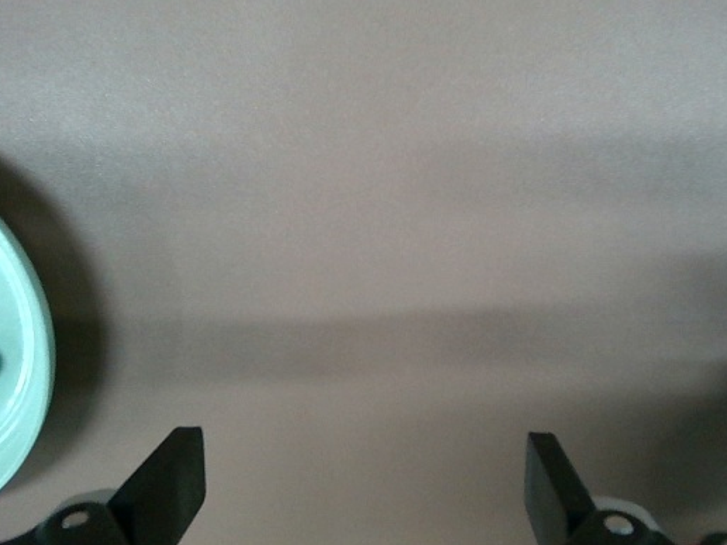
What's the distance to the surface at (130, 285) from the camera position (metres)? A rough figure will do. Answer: 0.27 metres.
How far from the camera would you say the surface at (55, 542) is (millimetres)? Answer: 103 millimetres.
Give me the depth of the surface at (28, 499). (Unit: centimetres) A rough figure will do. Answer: 30 centimetres.
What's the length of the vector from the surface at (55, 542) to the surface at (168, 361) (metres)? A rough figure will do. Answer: 0.18 metres.
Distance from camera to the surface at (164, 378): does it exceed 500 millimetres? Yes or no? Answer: No.
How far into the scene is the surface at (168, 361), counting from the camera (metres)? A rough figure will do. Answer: 0.28 metres.
